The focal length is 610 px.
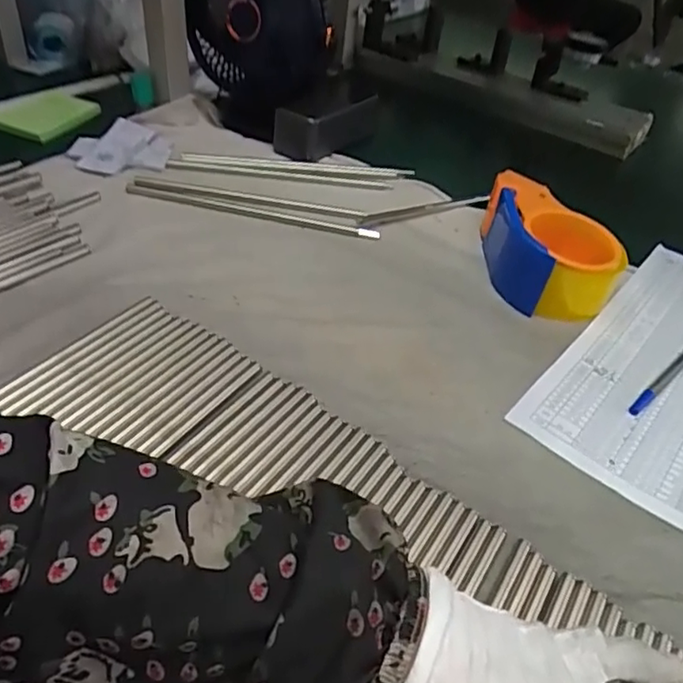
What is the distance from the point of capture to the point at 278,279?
48.2 centimetres

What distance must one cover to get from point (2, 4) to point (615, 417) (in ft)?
2.96

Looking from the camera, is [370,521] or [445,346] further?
[445,346]

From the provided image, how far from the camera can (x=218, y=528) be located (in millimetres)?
226

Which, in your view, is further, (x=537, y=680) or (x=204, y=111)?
(x=204, y=111)

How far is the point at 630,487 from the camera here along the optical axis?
371 mm

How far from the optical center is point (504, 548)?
32.5 centimetres

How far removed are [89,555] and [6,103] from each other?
688mm

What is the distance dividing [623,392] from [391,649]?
290mm

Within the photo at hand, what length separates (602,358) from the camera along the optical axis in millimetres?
458

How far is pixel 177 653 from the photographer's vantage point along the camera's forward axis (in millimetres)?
219

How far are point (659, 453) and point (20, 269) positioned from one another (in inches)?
18.74

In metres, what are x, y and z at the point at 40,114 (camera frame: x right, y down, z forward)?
(-0.344, -0.260, 0.697)

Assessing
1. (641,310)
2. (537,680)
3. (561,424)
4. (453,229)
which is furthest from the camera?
(453,229)

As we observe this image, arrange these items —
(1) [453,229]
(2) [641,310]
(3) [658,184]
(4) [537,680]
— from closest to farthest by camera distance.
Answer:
(4) [537,680], (2) [641,310], (1) [453,229], (3) [658,184]

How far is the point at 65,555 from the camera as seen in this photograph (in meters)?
0.20

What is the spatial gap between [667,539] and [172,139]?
58.9cm

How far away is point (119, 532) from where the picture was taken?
21.2 centimetres

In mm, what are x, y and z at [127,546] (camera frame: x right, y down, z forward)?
(-73, 70, 211)

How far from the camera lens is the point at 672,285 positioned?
54.2 cm

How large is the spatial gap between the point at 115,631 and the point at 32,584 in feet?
0.11

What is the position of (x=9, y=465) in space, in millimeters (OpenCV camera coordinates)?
(-113, 42, 209)

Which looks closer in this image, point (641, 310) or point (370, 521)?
point (370, 521)
